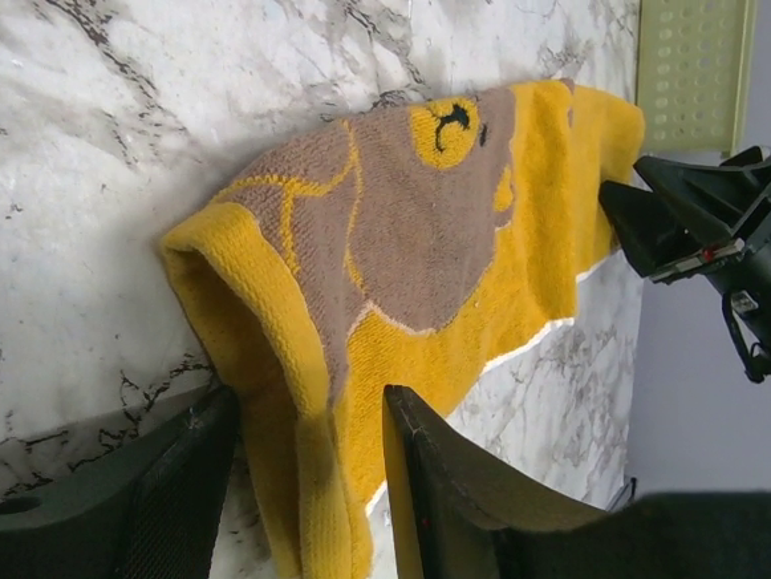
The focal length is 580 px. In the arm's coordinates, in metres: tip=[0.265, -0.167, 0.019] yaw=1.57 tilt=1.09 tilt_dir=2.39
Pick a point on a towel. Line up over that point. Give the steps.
Towel: at (388, 251)
Where the gripper would land: (304, 397)
Offset right in the image ≈ 0.054 m
Offset up in the image ≈ 0.035 m
Image right, in the arm's axes = (cos(yaw), sin(yaw)) = (cos(1.57), sin(1.57)) = (0.001, 1.000)
Image up, in the arm's axes = (-sin(yaw), cos(yaw)) = (-1.000, 0.001)
Move = offset right × image right + offset up × image up = 0.054 × (0.001, 1.000) + 0.035 × (-1.000, 0.001) = (-0.035, 0.054) m
Goal = tip + move = (0.265, -0.167) + (-0.035, 0.054) = (0.230, -0.113) m
Distance to move = √((-0.035)² + 0.054²) = 0.064 m
Lined up already (within 0.02 m)? 0.064 ≥ 0.02, so no
